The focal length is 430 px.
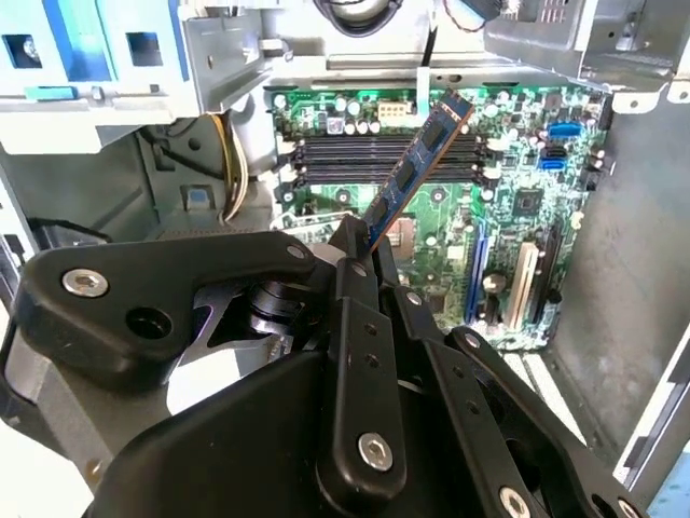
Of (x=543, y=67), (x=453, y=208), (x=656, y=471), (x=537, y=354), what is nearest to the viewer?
(x=543, y=67)

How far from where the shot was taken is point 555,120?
30.5cm

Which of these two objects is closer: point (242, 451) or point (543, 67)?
point (242, 451)

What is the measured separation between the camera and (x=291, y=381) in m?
0.077

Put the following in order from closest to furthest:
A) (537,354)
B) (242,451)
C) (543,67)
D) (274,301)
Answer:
(242,451) < (274,301) < (543,67) < (537,354)

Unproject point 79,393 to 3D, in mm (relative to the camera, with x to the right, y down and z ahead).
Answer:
(-40, 20, 64)

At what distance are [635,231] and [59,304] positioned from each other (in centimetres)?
33.0

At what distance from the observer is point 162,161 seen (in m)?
0.337

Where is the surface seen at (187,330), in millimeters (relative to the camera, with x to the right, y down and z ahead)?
(-27, 12, 72)

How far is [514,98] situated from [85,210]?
0.289 meters

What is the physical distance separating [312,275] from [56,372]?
2.43 inches

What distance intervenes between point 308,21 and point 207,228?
165 millimetres

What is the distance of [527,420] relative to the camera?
0.093 m

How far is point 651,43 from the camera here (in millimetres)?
269

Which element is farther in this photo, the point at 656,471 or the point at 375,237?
the point at 656,471

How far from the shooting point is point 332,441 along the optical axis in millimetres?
62

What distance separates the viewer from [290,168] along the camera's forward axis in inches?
12.45

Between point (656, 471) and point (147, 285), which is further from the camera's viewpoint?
point (656, 471)

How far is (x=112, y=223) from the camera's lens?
0.935 feet

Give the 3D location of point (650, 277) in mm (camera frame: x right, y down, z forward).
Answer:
(198, 13, 273)

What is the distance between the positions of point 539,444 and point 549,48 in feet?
0.592

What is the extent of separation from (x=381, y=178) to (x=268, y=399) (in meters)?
0.270

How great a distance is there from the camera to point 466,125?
0.300 metres
